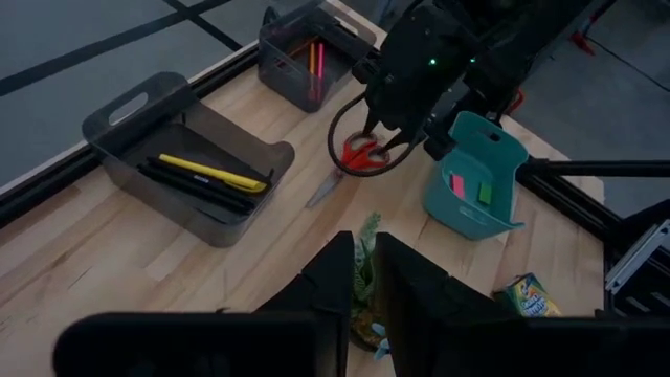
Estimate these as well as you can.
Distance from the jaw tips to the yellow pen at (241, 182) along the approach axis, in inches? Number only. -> 12.5
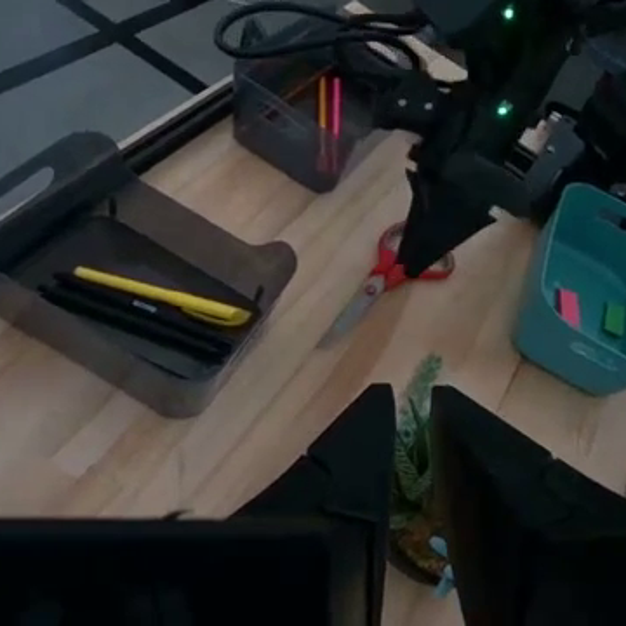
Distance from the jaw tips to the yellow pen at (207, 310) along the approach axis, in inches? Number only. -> 12.6
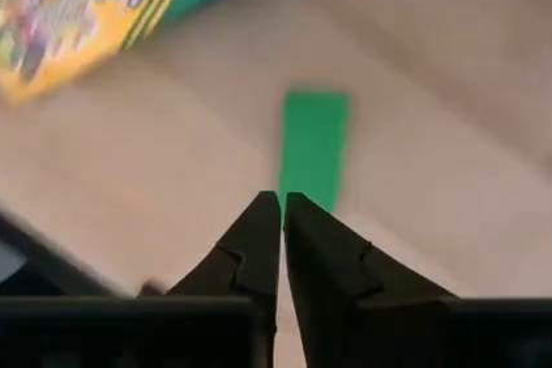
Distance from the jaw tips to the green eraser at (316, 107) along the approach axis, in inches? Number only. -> 1.4
